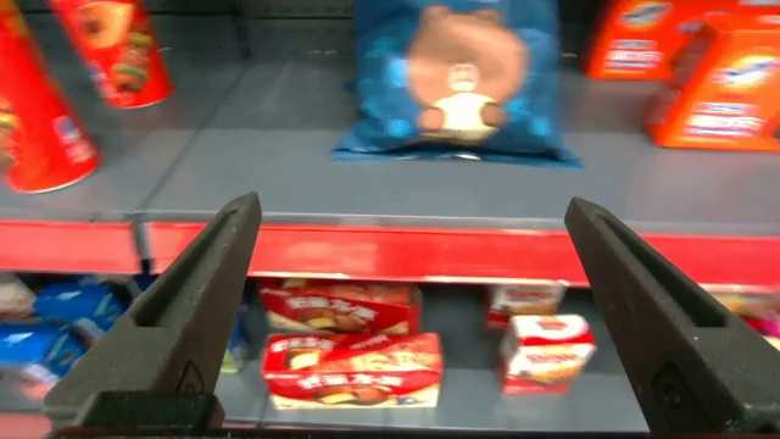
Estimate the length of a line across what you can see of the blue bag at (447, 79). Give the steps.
Real size ≈ 16.3 cm
Opposite edges: (357, 77), (555, 82)
Apparent size = √((555 − 357)² + (82 − 77)²) = 198 px
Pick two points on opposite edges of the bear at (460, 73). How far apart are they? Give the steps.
Real size ≈ 9.3 cm
Opposite edges: (408, 69), (524, 80)
Apparent size = √((524 − 408)² + (80 − 69)²) = 117 px
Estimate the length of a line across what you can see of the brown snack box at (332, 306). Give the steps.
Real size ≈ 26.1 cm
Opposite edges: (264, 305), (419, 308)
Apparent size = √((419 − 264)² + (308 − 305)²) = 155 px
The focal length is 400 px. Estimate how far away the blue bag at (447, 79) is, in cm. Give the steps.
Distance = focal length × real size / apparent size = 400 × 16.3 / 198 = 32.9 cm
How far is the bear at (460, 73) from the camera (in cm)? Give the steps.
Distance = focal length × real size / apparent size = 400 × 9.3 / 117 = 31.8 cm
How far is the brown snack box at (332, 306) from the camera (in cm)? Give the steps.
Distance = focal length × real size / apparent size = 400 × 26.1 / 155 = 67.4 cm
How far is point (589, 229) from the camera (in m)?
0.111
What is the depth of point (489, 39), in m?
0.304
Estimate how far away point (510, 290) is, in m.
0.647
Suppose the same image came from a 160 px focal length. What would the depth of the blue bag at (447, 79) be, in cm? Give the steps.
Distance = focal length × real size / apparent size = 160 × 16.3 / 198 = 13.2 cm
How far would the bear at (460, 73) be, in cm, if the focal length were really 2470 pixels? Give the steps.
Distance = focal length × real size / apparent size = 2470 × 9.3 / 117 = 196.3 cm
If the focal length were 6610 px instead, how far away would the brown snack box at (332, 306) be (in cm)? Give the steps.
Distance = focal length × real size / apparent size = 6610 × 26.1 / 155 = 1113.0 cm
